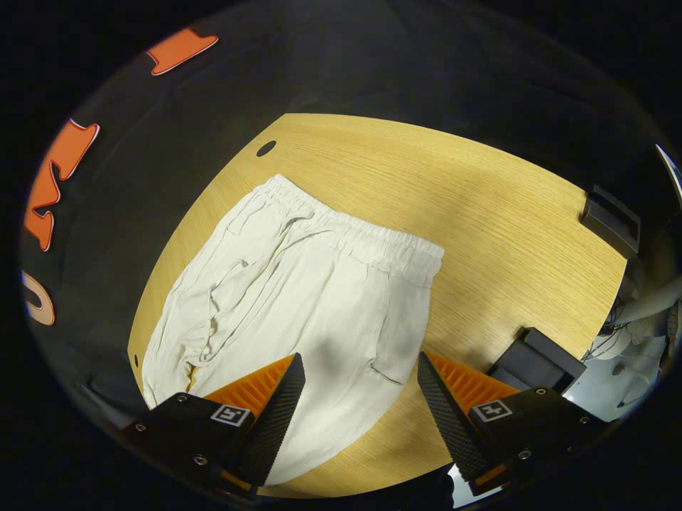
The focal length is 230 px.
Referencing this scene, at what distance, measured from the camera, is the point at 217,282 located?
0.302 m

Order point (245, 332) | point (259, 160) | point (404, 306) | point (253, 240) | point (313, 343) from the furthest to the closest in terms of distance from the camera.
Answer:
point (259, 160)
point (253, 240)
point (245, 332)
point (313, 343)
point (404, 306)

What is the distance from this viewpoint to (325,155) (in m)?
0.333

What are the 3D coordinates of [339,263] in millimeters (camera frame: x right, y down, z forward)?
(-1, 9, 223)

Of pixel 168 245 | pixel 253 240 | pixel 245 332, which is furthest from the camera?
pixel 168 245

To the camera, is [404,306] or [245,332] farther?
[245,332]

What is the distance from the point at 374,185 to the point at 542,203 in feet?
0.655

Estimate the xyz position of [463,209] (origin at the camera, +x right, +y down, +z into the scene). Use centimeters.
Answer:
(12.3, -5.4, 20.2)

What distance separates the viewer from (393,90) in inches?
18.99

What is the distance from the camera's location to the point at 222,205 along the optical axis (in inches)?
16.32

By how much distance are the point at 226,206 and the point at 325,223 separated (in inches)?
10.58

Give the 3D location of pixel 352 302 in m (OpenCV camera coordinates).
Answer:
(0.010, 0.048, 0.201)

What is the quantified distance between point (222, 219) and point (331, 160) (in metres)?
0.214

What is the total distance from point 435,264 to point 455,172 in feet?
0.461

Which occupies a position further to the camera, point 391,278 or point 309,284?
point 309,284

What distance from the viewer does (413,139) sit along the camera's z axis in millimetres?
272

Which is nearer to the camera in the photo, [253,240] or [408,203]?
[408,203]

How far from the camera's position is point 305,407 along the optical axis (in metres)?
0.176

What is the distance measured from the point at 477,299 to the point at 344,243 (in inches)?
5.51

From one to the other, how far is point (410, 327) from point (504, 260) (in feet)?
0.360

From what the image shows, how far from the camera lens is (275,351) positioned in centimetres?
21.7

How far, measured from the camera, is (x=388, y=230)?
0.681ft

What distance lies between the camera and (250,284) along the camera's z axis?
0.265 meters
